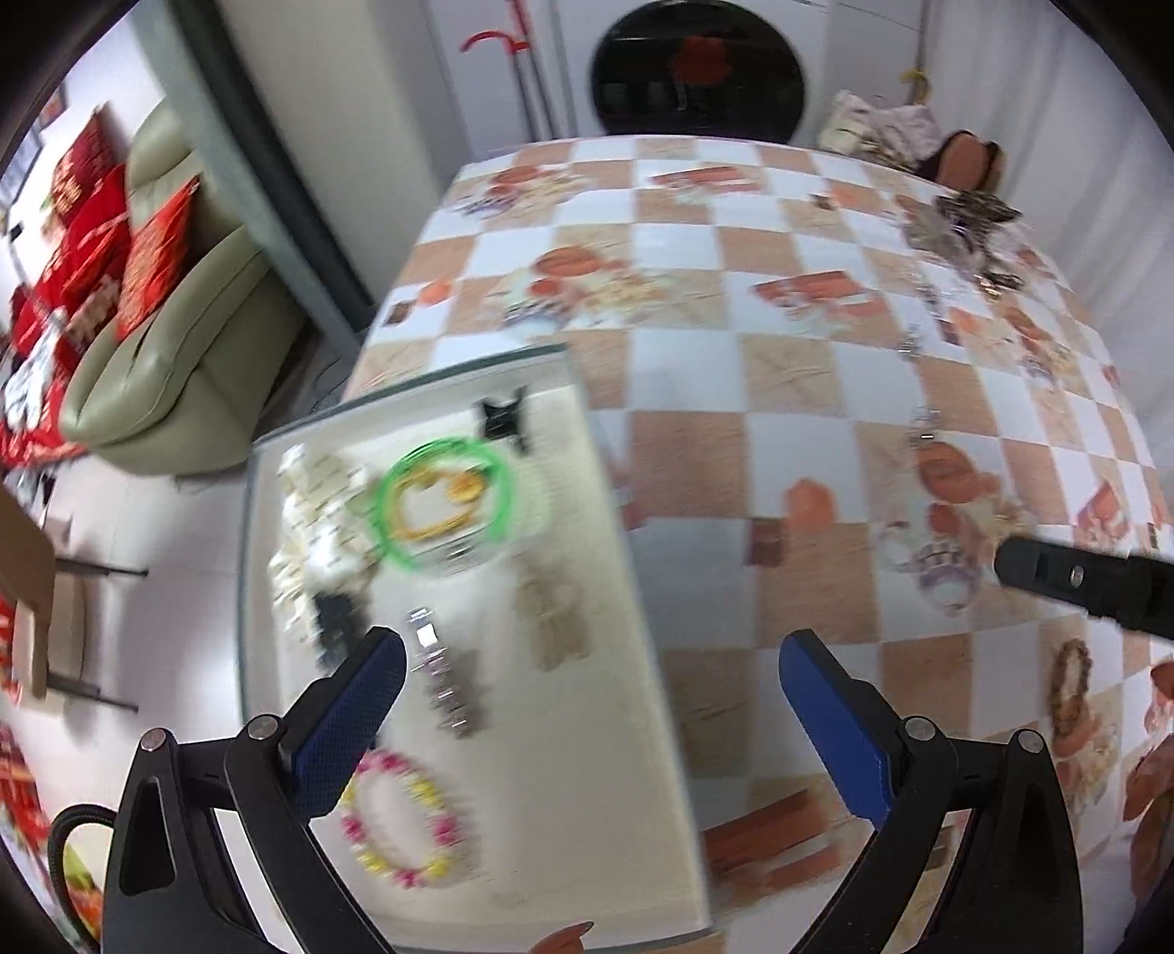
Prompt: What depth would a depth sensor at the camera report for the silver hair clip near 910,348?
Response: 0.249 meters

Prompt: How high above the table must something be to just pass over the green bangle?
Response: 0.021 meters

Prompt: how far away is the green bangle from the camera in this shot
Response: 0.225 meters

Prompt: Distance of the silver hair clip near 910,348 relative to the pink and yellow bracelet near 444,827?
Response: 0.401 meters

